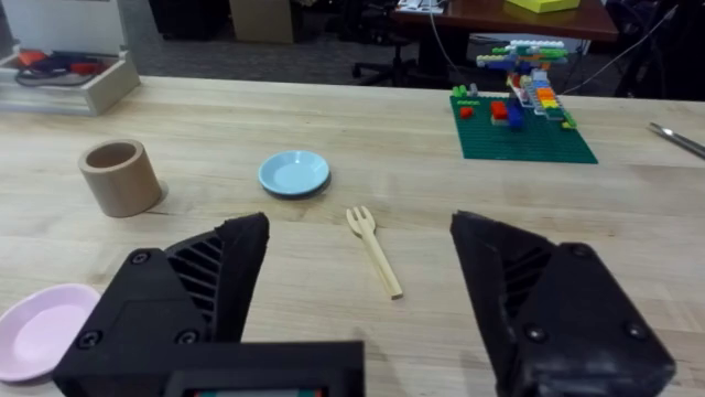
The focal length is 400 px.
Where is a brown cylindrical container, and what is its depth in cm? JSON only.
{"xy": [119, 175], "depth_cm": 38.1}
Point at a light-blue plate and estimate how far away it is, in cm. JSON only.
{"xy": [293, 172], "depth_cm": 46.0}
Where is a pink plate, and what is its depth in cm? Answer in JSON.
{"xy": [42, 326], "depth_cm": 30.9}
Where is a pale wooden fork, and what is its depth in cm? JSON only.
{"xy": [375, 250], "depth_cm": 37.2}
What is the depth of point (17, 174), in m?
0.463
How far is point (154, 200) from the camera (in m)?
0.422
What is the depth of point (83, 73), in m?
0.565
